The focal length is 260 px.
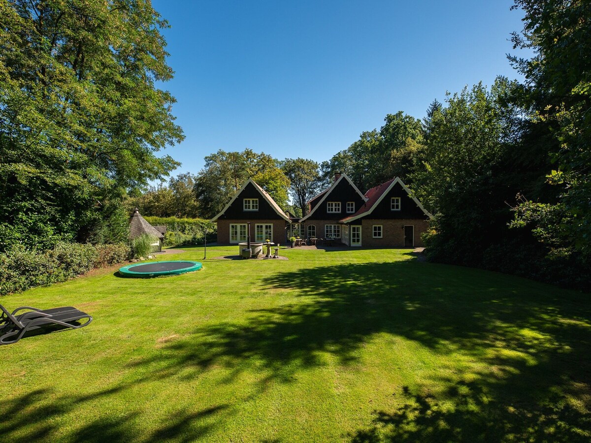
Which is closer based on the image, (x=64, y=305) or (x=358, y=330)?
(x=358, y=330)

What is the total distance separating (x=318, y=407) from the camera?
3.16 m

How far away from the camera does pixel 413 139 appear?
144 ft

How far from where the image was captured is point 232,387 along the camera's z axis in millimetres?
3543

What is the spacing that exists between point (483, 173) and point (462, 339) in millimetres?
13723

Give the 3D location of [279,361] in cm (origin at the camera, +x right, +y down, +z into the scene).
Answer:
(-27, 229, 422)

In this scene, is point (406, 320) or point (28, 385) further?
point (406, 320)

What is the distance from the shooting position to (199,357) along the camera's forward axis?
14.4 ft

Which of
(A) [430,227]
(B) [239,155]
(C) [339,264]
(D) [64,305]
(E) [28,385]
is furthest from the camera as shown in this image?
(B) [239,155]

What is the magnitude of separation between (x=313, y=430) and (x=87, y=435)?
7.86 feet

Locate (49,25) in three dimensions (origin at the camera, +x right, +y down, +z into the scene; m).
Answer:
(-11.54, -9.20, 12.16)

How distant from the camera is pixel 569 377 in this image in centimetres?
376

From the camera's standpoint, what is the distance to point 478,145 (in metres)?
16.0

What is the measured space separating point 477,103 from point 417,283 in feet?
43.8

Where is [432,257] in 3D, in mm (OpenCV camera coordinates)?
(8762, 2281, 16531)

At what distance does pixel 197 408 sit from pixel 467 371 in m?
3.89

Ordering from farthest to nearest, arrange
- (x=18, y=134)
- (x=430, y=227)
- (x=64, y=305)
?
1. (x=430, y=227)
2. (x=18, y=134)
3. (x=64, y=305)

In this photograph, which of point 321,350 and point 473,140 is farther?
point 473,140

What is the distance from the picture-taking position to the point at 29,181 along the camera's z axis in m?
10.1

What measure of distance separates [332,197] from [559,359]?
89.7 ft

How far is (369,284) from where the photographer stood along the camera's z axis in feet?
32.2

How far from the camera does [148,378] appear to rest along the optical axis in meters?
3.77

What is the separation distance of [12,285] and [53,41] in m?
11.6
